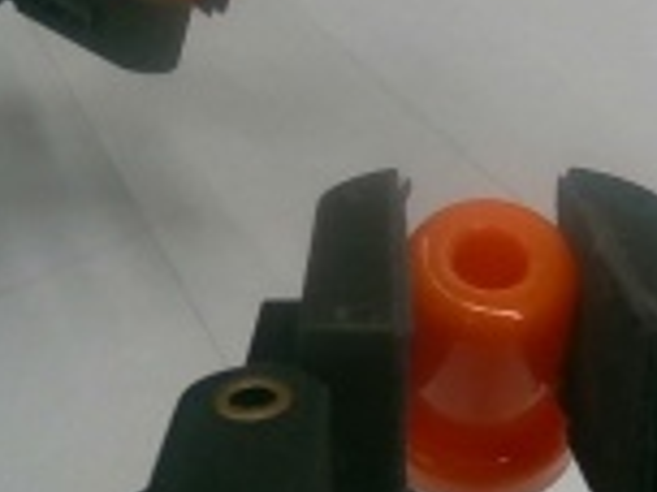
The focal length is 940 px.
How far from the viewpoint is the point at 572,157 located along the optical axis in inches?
10.60

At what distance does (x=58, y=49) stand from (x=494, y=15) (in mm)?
176

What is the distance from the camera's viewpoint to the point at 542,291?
8.4 cm

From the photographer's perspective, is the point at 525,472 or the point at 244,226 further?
the point at 244,226

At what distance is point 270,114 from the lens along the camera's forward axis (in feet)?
1.053

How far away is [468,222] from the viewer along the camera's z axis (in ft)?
0.283

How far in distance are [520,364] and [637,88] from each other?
0.223m

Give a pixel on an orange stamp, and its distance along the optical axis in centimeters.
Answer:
[486, 338], 8.6 centimeters

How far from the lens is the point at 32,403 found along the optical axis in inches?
9.60

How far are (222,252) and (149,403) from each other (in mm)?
54

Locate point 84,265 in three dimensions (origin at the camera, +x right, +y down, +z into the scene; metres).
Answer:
(-0.071, 0.005, 0.281)

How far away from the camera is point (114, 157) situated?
31.9 centimetres

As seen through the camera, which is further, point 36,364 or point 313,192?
point 313,192

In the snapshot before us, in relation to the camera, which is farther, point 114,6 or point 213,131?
point 213,131

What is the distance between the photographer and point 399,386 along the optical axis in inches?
2.80

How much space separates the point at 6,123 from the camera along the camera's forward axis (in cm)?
35.0

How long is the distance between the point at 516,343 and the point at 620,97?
221 mm

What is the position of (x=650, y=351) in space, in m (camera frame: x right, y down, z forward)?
(0.024, 0.008, 0.069)
